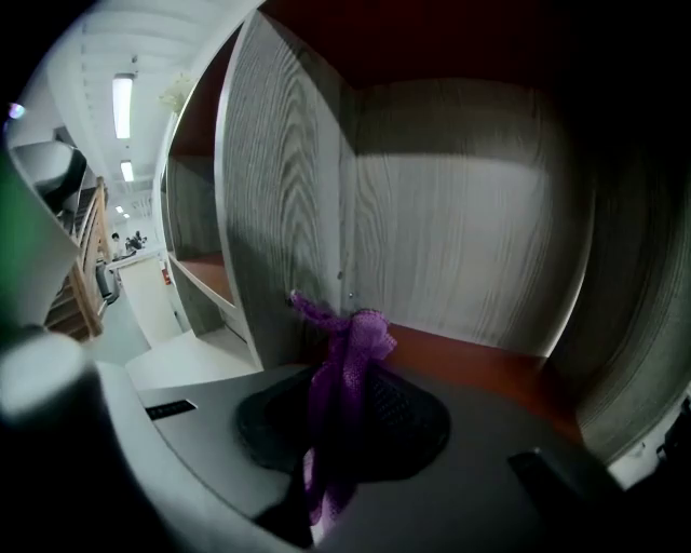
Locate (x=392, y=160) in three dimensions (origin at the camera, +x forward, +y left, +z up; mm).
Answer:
(135, -44, 112)

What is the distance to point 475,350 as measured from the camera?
12.8 cm

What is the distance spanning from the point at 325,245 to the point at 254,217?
6.7 centimetres

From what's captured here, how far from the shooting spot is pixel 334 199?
134 millimetres

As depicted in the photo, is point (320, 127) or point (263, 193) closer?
point (263, 193)

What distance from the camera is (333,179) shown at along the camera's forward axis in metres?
0.127

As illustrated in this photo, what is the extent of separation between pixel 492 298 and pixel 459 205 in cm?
9.4

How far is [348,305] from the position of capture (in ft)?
0.630

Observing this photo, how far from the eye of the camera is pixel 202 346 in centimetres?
44.0

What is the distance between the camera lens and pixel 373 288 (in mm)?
190

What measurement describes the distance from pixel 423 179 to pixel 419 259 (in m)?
0.077

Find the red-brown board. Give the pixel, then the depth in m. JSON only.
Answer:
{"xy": [475, 363], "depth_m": 0.114}

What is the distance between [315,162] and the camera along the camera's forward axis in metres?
0.105

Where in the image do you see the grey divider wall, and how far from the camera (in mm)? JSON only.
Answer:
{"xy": [282, 194], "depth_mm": 88}

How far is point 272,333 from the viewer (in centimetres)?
9.9

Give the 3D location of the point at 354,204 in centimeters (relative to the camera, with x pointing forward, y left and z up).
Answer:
(16.4, -0.9, 7.7)

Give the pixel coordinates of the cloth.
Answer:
[355,335]

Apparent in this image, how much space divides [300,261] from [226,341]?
59.2 centimetres

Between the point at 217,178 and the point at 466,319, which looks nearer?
the point at 217,178

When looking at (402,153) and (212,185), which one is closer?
(402,153)
